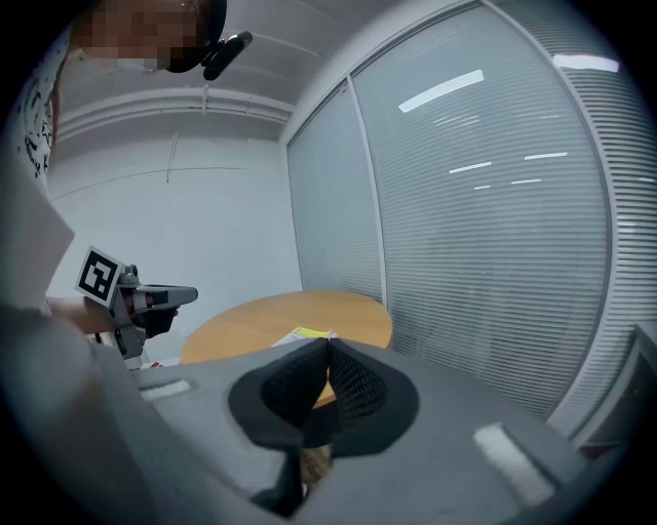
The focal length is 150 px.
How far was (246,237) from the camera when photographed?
61.83 inches

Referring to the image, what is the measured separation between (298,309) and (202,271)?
1.228 m

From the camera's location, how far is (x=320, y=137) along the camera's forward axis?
3.778 feet

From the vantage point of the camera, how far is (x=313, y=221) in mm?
1404

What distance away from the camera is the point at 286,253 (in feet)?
5.813

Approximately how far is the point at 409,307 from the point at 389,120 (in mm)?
1065

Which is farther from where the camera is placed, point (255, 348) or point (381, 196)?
point (381, 196)

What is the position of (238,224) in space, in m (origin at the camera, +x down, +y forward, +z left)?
(-0.396, 1.532, 0.997)

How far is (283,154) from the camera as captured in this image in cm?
169.1

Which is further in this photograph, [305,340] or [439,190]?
[439,190]

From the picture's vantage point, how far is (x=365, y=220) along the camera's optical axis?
940 mm

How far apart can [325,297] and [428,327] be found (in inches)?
25.28

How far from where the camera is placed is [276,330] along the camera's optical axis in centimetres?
61.1

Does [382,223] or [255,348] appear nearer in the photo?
[255,348]

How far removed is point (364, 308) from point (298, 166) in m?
1.544

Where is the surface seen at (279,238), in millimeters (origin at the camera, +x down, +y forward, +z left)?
(-253, 1736, 580)

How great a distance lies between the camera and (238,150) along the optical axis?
1.532 metres

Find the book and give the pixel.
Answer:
[303,335]
